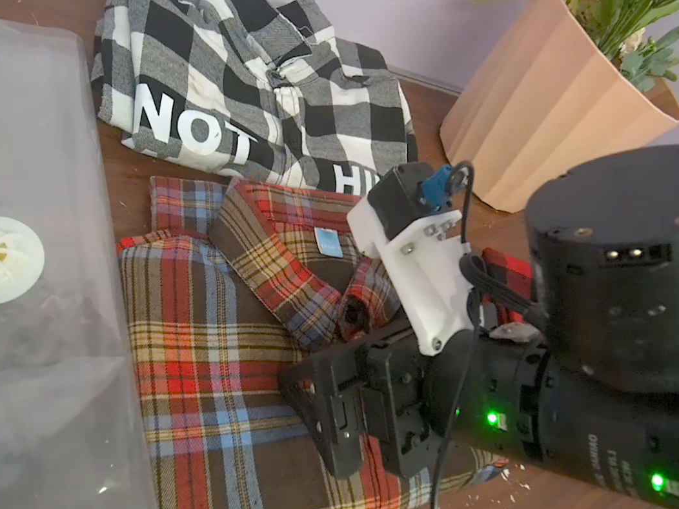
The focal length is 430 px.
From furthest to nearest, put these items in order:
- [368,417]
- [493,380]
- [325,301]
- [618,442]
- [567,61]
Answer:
[567,61] → [325,301] → [368,417] → [493,380] → [618,442]

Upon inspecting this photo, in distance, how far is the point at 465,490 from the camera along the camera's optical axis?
1.143 feet

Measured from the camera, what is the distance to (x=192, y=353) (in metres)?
0.249

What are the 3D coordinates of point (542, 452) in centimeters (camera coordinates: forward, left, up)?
(18.8, -8.1, -7.7)

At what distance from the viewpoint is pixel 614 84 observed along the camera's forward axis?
0.443 metres

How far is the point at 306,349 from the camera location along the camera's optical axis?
0.293 meters

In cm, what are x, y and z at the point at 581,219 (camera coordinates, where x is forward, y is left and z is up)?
(15.5, -7.7, 1.0)

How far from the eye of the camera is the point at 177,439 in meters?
0.224

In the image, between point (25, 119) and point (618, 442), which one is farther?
point (25, 119)

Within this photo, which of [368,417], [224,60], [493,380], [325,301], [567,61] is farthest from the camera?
[567,61]

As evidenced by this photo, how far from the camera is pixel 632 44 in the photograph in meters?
0.518

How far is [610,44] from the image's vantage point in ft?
1.600

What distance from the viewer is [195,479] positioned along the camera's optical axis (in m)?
0.220

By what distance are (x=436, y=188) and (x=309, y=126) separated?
21.9cm

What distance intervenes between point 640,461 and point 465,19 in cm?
57.2

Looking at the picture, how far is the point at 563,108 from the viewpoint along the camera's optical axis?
474mm

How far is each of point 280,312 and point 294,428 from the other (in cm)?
7.0

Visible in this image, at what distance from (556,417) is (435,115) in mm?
508

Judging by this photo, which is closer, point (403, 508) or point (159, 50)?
point (403, 508)

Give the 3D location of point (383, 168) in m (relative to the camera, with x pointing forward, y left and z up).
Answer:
(0.436, -0.038, 0.076)

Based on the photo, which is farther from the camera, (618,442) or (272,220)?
(272,220)

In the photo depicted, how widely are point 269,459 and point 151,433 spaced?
2.76 inches

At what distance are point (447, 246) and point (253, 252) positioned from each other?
0.131 m
